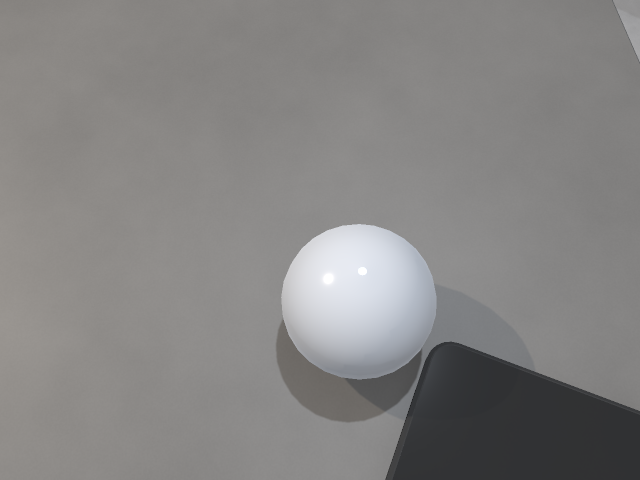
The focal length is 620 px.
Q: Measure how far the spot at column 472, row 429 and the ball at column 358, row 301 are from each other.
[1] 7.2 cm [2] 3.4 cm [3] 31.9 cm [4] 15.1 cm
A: 1
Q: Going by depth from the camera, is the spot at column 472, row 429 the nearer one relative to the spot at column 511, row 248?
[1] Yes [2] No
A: 1
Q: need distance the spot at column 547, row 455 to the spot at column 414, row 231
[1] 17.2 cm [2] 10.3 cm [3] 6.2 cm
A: 2
